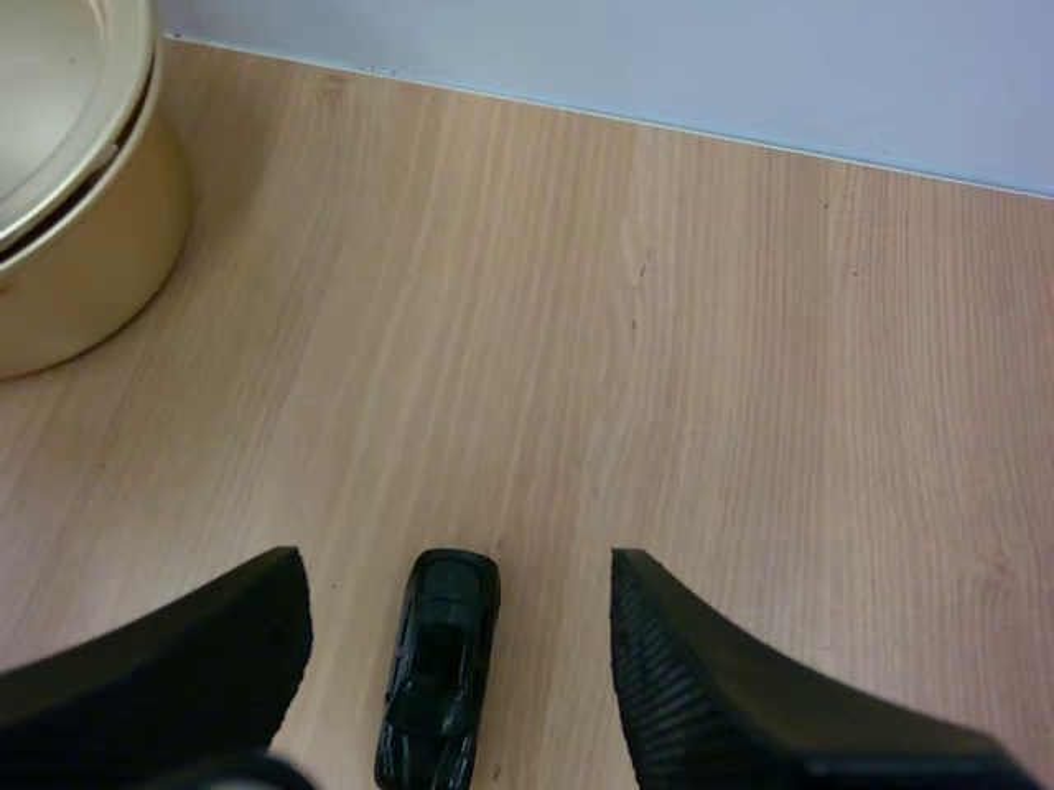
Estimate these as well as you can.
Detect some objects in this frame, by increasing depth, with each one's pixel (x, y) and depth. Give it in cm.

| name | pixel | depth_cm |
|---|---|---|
| black toy car | [435, 692] | 17.5 |
| gold metal pot | [91, 226] | 17.7 |

